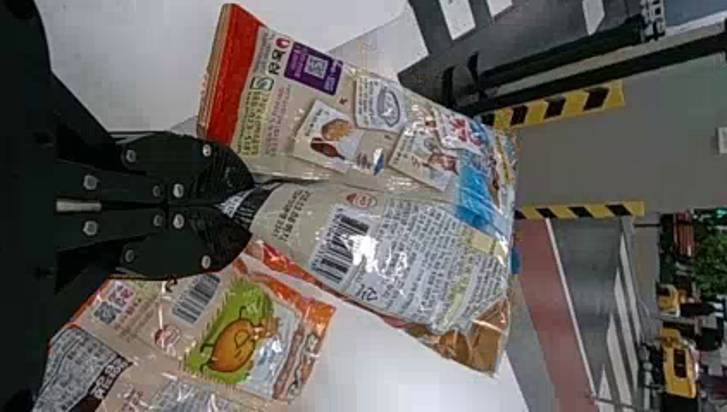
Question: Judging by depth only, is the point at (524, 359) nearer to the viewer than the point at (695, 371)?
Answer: yes

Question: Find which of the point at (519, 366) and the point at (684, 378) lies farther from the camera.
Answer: the point at (684, 378)

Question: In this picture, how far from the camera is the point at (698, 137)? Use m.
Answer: 1.64 metres

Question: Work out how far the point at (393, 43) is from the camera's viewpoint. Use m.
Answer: 1.75 metres

